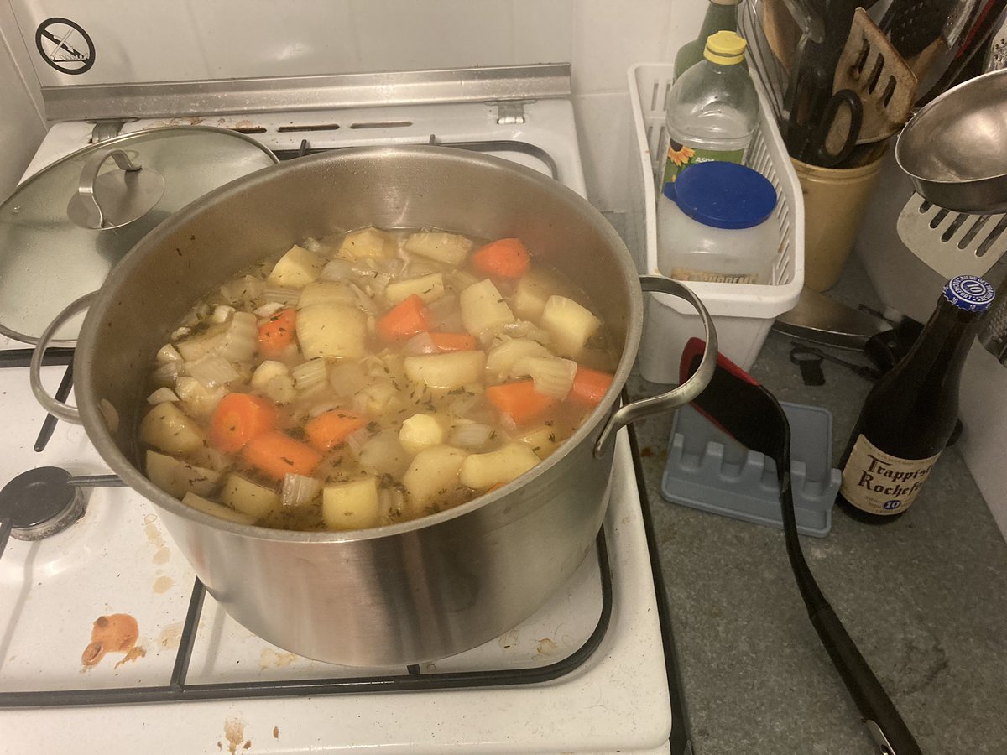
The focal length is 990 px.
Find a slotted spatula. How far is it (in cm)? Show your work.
Location: (875, 80)
Edge pixels: (857, 8), (890, 135)
Size in the image = √((890 - 857)² + (135 - 8)²) = 131 px
Physical size ≈ 9.8 cm
Distance from the camera = focal length × physical size / size in the image = 990 × 9.8 / 131 = 74.1 cm
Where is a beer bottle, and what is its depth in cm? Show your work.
Location: (911, 409)
Edge pixels: (859, 518), (978, 277)
Size in the image = √((978 - 859)² + (518 - 277)²) = 269 px
Physical size ≈ 18.8 cm
Distance from the camera = focal length × physical size / size in the image = 990 × 18.8 / 269 = 69.2 cm
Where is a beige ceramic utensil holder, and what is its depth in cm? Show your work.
Location: (832, 216)
Edge pixels: (816, 290), (842, 168)
Size in the image = √((842 - 816)² + (290 - 168)²) = 125 px
Physical size ≈ 10.3 cm
Distance from the camera = focal length × physical size / size in the image = 990 × 10.3 / 125 = 81.6 cm
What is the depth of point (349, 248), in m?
0.76
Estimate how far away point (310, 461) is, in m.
0.63
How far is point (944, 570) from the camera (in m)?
0.71
